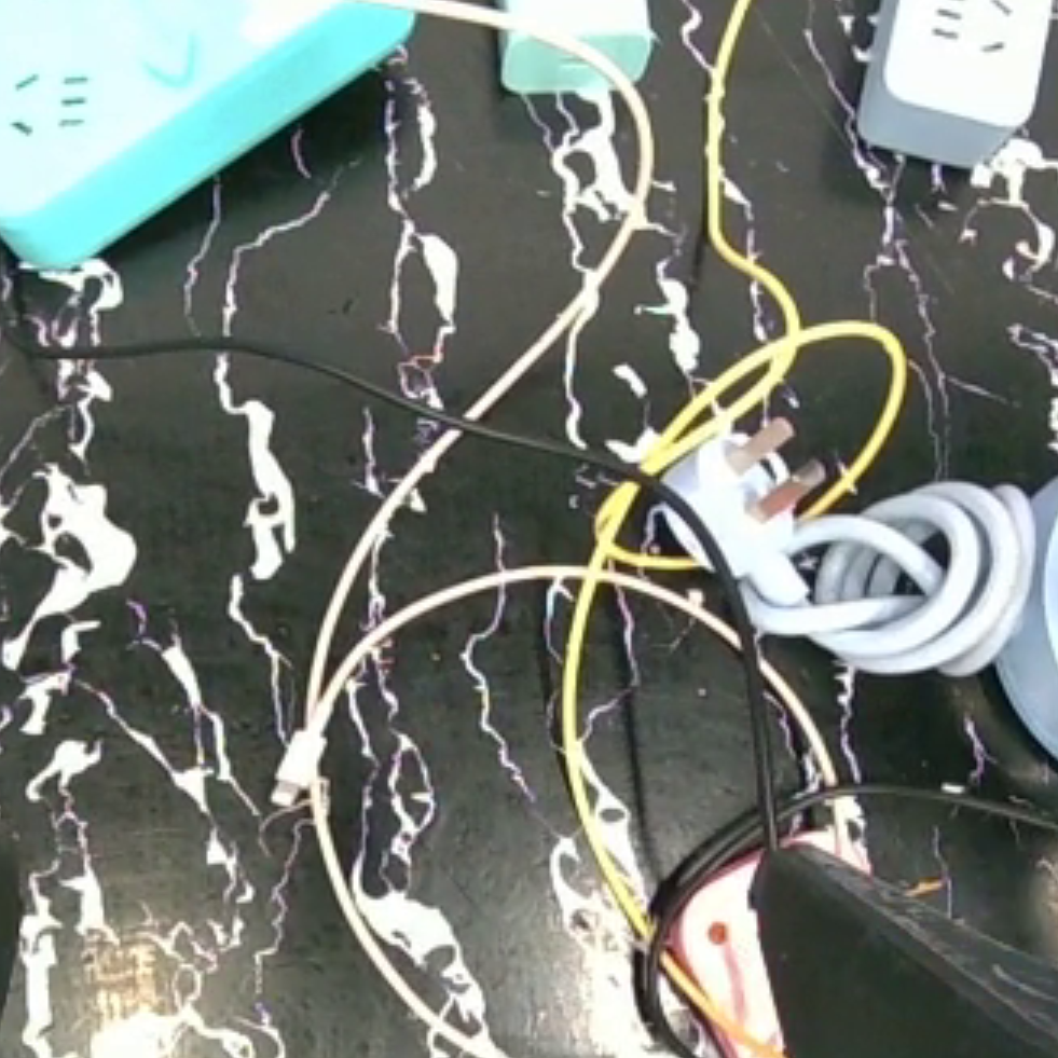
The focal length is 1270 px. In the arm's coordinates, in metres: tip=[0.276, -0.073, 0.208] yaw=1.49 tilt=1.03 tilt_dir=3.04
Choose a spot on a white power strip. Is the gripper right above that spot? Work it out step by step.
White power strip: pixel (959, 53)
Spot straight below the gripper: (372, 882)
Error right in the picture ≈ 0.164 m
Error up in the picture ≈ 0.236 m
Picture right, in the arm's axes = (cos(yaw), sin(yaw)) = (cos(1.49), sin(1.49)) = (0.081, 0.997)
Picture up, in the arm's axes = (-sin(yaw), cos(yaw)) = (-0.997, 0.081)
Move = error right × picture right + error up × picture up = 0.164 × (0.081, 0.997) + 0.236 × (-0.997, 0.081) = (-0.222, 0.183) m
Goal = tip + move = (0.276, -0.073) + (-0.222, 0.183) = (0.054, 0.110) m
Length of the move = √((-0.222)² + 0.183²) = 0.288 m
Lined up (within 0.02 m)? 0.288 ≥ 0.02, so no
